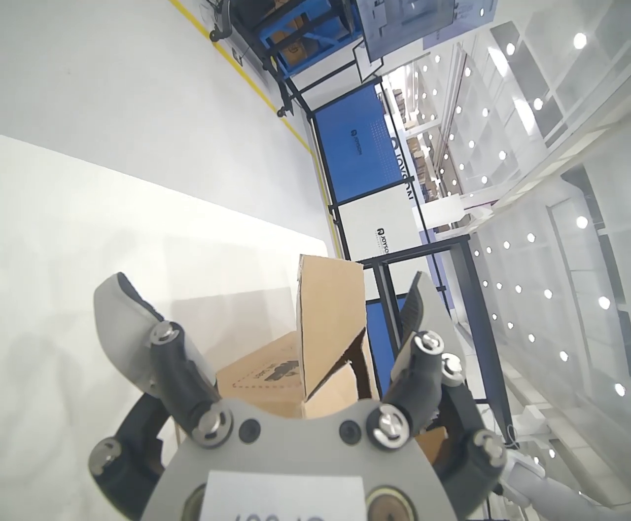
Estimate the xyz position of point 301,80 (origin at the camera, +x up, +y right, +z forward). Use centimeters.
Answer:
(230.6, 0.5, 287.8)

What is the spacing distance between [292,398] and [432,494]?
0.168 meters

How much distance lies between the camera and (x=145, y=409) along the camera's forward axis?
7.8 centimetres

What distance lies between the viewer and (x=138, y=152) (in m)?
0.973

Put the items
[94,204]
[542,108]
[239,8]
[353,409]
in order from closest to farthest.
[353,409] → [94,204] → [239,8] → [542,108]

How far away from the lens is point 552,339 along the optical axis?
12.726 ft

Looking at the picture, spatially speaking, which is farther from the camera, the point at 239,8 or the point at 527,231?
the point at 527,231

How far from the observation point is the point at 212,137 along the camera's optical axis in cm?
143.1

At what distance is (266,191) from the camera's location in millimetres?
1879

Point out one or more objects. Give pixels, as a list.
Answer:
- box (275, 375)

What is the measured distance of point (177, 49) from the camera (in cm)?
128.9

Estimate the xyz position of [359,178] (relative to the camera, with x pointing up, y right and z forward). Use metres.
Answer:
(1.149, 0.771, 3.146)

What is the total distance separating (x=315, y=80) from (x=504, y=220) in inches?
178.90

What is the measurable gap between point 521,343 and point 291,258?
6247 mm

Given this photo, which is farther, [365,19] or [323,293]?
[365,19]

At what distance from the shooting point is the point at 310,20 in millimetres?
1920

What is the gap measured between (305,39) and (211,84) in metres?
1.557

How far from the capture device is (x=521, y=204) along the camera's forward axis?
4.210 m
